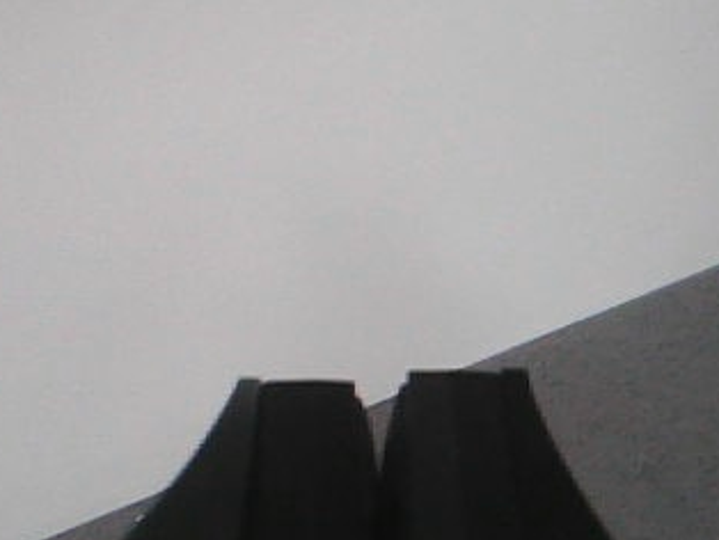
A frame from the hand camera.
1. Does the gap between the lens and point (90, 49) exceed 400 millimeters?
Yes
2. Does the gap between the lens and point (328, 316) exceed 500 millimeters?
Yes
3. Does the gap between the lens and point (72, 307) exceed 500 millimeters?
Yes
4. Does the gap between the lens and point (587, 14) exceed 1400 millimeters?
No
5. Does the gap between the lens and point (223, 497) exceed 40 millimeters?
Yes
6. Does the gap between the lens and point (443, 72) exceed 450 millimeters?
Yes
